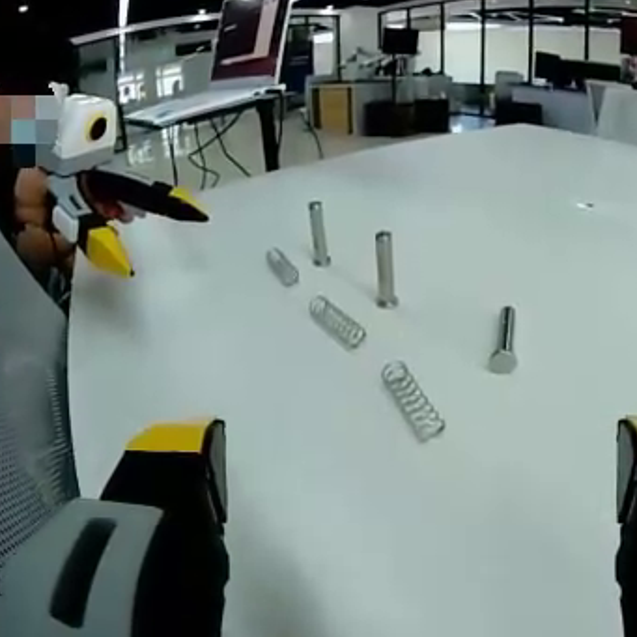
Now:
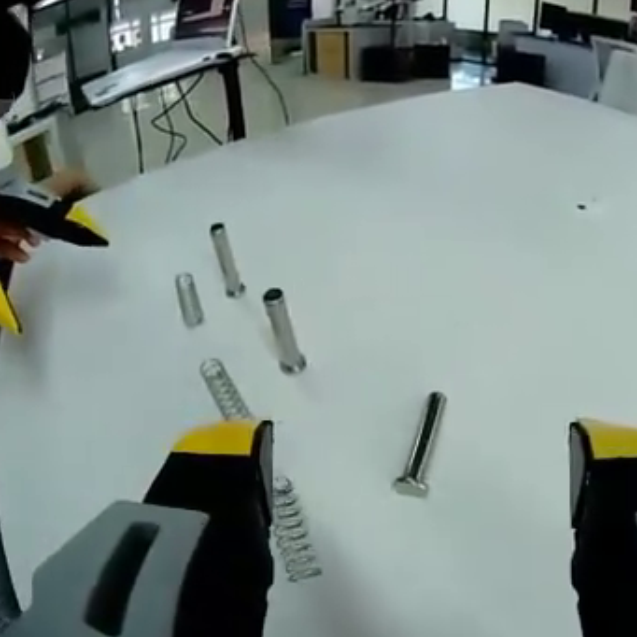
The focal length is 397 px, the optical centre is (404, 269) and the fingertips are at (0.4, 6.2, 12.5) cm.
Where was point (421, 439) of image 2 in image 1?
[503, 331]
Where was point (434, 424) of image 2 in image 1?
[510, 325]
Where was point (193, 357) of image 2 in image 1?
[297, 301]
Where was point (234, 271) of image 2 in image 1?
[323, 245]
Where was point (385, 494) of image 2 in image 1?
[482, 370]
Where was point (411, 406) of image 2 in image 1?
[489, 318]
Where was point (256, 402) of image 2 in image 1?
[365, 322]
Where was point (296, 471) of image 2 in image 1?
[407, 360]
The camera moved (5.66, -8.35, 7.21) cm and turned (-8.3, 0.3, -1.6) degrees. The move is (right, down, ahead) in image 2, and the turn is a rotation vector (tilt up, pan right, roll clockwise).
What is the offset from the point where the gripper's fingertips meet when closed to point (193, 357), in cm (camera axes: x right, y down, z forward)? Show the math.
Same point in image 1: (297, 301)
Lens distortion: too large to triangulate
Depth by eye: about 24.6 cm
Right of the camera: about -14.8 cm
Down from the camera: about 6.2 cm
Offset = (right, down, depth) - fingertips = (-14.8, 6.2, 24.6) - (0.4, 6.2, 12.5) = (-15.2, 0.0, 12.1) cm
Between the fingers? no
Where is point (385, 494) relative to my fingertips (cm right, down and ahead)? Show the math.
Same point in image 1: (482, 370)
Lens distortion: too large to triangulate
Depth by eye: about 17.4 cm
Right of the camera: about -0.9 cm
Down from the camera: about 11.1 cm
Offset = (right, down, depth) - fingertips = (-0.9, 11.1, 17.4) - (0.4, 6.2, 12.5) = (-1.3, 4.9, 4.9) cm
Between the fingers? no
